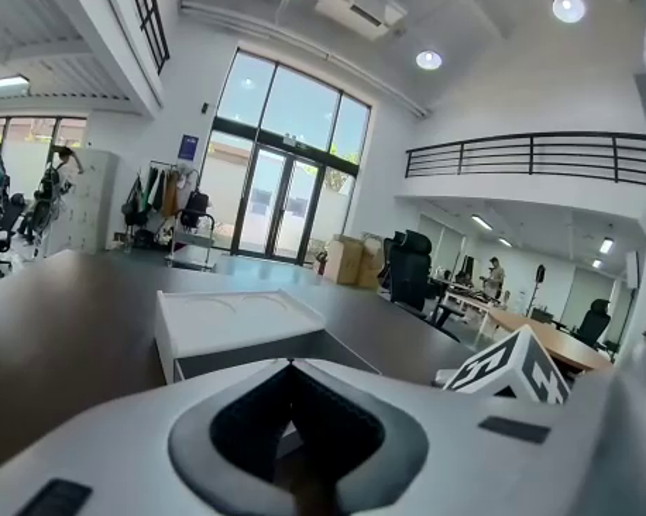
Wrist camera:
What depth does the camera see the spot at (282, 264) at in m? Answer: Around 4.77 metres.
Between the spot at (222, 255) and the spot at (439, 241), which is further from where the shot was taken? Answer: The spot at (439, 241).
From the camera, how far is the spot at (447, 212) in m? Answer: Around 6.61 metres.
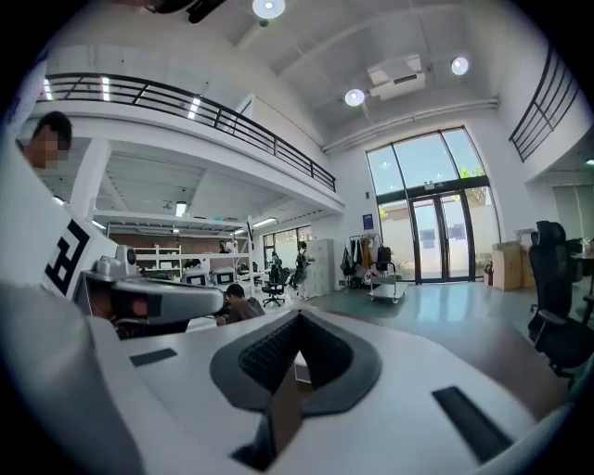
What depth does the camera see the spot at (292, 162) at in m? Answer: Around 3.37 metres.
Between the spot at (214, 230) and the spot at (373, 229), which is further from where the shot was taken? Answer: The spot at (373, 229).
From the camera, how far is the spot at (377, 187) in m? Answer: Around 4.09 metres.
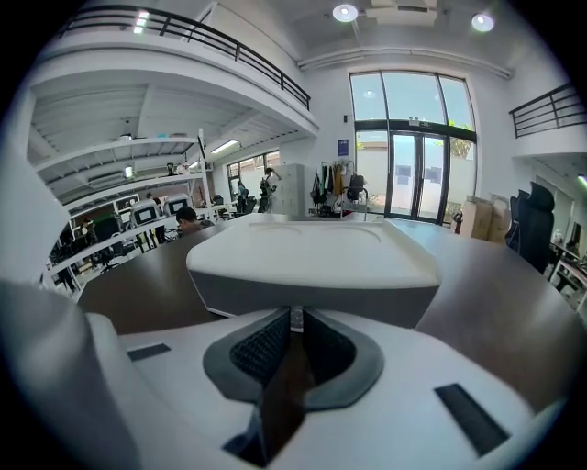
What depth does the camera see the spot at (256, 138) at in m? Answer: Around 3.96 metres.
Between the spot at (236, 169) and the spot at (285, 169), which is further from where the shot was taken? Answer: The spot at (236, 169).
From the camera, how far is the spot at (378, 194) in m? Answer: Around 3.61 metres.
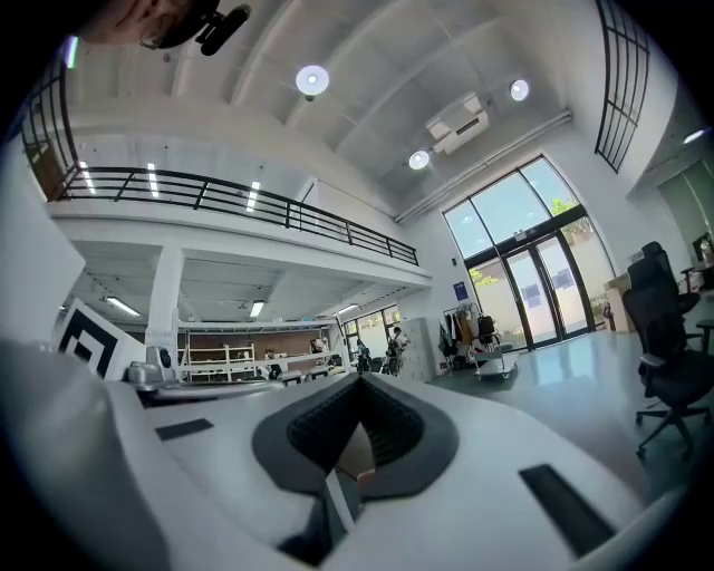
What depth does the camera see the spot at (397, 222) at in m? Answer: Around 5.52 metres.
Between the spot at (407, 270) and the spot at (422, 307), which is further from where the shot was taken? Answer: The spot at (422, 307).
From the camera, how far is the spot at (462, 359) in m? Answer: Around 3.80 metres.
